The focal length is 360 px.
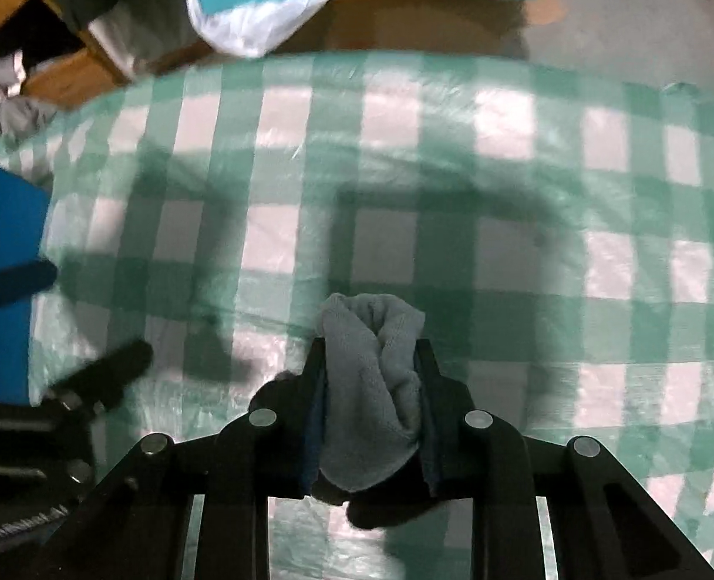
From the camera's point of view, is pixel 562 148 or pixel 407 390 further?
pixel 562 148

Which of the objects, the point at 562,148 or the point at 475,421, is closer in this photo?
the point at 475,421

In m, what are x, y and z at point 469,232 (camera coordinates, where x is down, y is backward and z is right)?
(-0.028, -0.168, 0.054)

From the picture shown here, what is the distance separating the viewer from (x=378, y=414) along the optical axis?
9.2cm

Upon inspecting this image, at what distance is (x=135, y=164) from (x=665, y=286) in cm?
32.8

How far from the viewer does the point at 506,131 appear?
161 millimetres

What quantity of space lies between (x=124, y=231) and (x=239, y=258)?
0.087 meters

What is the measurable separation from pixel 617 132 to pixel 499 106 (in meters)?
0.071

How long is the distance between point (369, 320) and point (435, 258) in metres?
0.063

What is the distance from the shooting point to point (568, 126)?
0.500ft

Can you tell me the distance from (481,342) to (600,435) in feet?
0.286

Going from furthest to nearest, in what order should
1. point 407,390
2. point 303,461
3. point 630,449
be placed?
point 630,449 > point 407,390 > point 303,461

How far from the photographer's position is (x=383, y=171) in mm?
174

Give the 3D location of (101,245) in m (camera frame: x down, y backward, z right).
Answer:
(-0.025, -0.192, -0.167)

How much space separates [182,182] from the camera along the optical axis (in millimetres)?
192

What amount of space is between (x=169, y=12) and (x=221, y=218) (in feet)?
2.068

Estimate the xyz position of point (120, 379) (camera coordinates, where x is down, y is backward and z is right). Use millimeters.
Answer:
(34, -108, -86)

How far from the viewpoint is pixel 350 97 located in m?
0.173

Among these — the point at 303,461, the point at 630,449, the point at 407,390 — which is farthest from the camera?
the point at 630,449

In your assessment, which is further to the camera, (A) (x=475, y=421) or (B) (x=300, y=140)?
(B) (x=300, y=140)

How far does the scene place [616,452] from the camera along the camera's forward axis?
0.142 m

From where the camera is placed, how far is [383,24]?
12.20 inches

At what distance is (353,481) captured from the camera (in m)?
0.101
